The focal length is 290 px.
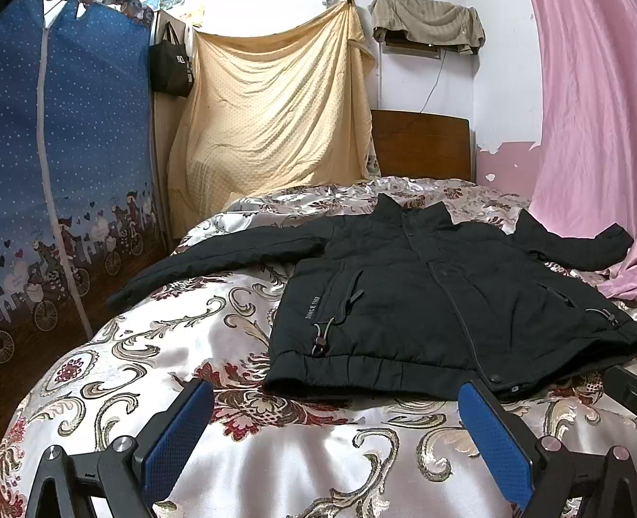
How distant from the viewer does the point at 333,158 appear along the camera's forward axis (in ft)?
5.404

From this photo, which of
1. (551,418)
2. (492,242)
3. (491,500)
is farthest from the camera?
(492,242)

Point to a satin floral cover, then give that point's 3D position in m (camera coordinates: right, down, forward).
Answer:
[293, 467], at (-0.016, 0.115, 0.136)

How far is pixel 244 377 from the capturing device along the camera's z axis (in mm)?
275

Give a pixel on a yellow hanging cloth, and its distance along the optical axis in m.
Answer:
[269,117], 1.543 m

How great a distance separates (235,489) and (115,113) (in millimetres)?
1313

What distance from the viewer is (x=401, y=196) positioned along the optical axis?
1437 millimetres

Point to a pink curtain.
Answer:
[627, 132]

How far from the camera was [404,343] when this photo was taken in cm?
28.7

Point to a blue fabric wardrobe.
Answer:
[30,179]

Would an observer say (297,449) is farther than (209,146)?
No

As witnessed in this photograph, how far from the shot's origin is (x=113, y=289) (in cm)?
91.7

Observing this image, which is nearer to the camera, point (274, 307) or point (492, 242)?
point (274, 307)

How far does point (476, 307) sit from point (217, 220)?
2.334ft

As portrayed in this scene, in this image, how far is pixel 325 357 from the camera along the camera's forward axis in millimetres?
276

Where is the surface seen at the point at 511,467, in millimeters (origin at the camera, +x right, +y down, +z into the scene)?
(55, 58, 55)

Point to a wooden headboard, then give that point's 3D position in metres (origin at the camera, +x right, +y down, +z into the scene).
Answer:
[421, 145], at (0.687, -0.792, 1.838)

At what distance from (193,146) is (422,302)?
149.5 centimetres

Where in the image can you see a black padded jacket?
(436, 308)

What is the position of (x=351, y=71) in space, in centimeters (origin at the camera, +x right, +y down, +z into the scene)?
(19.3, -125.2, 166.5)

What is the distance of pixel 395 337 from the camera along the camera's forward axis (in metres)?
0.291

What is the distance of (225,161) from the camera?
1.419 m

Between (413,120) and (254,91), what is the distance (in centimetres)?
105.2
